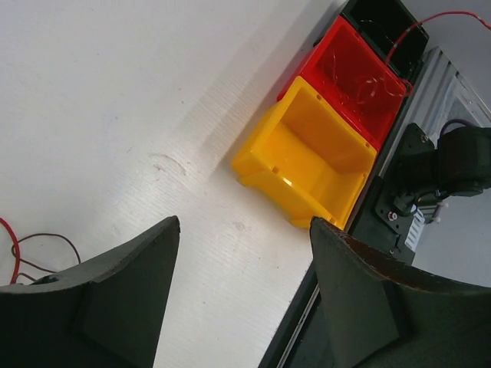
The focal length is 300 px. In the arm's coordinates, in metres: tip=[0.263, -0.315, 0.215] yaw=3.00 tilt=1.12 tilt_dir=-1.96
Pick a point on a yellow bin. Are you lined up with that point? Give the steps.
Yellow bin: pixel (304, 156)
Spot straight below the gripper: (164, 234)
Error right in the image ≈ 0.186 m
Error up in the image ≈ 0.108 m
Image right, in the arm's axes = (cos(yaw), sin(yaw)) = (cos(3.00), sin(3.00)) = (-0.990, 0.141)
Image up, in the arm's axes = (-sin(yaw), cos(yaw)) = (-0.141, -0.990)
Move = error right × image right + error up × image up = 0.186 × (-0.990, 0.141) + 0.108 × (-0.141, -0.990) = (-0.199, -0.081) m
New position = tip + move = (0.263, -0.315) + (-0.199, -0.081) = (0.064, -0.396) m
Distance to move = √((-0.199)² + (-0.081)²) = 0.215 m
Lined up (within 0.02 m)? 0.215 ≥ 0.02, so no
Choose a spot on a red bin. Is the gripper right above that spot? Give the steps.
Red bin: pixel (347, 73)
Spot straight below the gripper: (164, 234)
Error right in the image ≈ 0.243 m
Error up in the image ≈ 0.233 m
Image right, in the arm's axes = (cos(yaw), sin(yaw)) = (cos(3.00), sin(3.00)) = (-0.990, 0.141)
Image up, in the arm's axes = (-sin(yaw), cos(yaw)) = (-0.141, -0.990)
Move = error right × image right + error up × image up = 0.243 × (-0.990, 0.141) + 0.233 × (-0.141, -0.990) = (-0.273, -0.196) m
New position = tip + move = (0.263, -0.315) + (-0.273, -0.196) = (-0.010, -0.511) m
Distance to move = √((-0.273)² + (-0.196)²) = 0.336 m
Lined up (within 0.02 m)? 0.336 ≥ 0.02, so no
